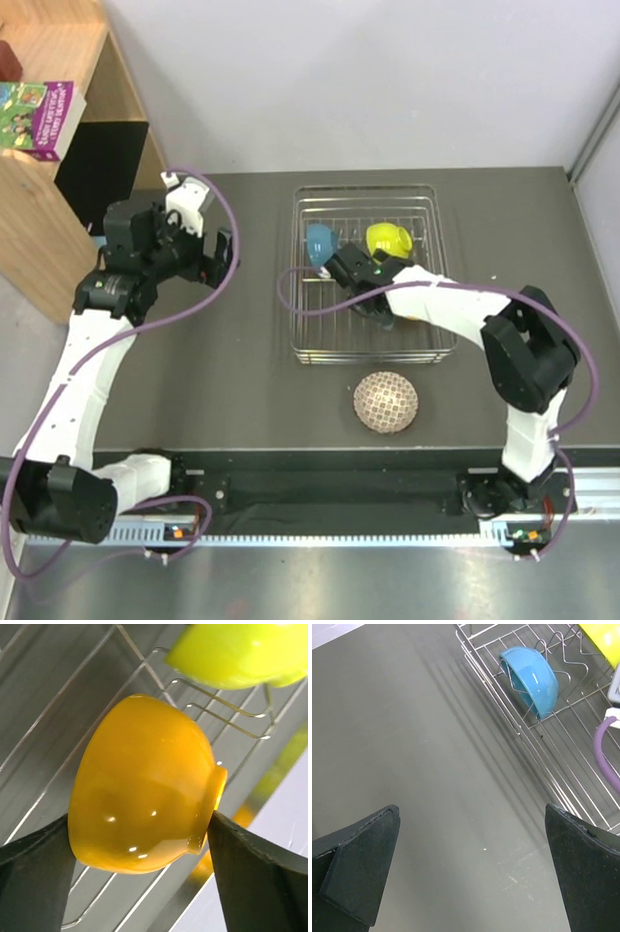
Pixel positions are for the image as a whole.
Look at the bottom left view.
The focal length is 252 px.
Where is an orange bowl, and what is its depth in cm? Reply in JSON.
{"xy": [137, 784], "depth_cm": 10.9}
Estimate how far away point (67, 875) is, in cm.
12.1
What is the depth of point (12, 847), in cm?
8.9
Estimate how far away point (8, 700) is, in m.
0.14
